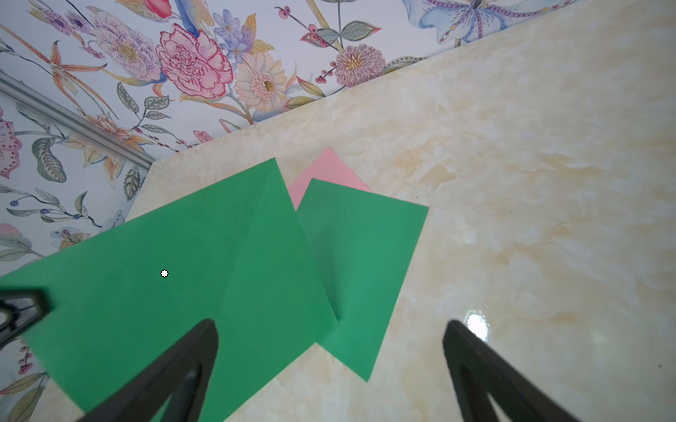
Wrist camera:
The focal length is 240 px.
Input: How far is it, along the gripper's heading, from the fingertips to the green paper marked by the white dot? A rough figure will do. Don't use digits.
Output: Sixty-eight millimetres
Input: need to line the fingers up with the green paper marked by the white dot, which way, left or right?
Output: Left
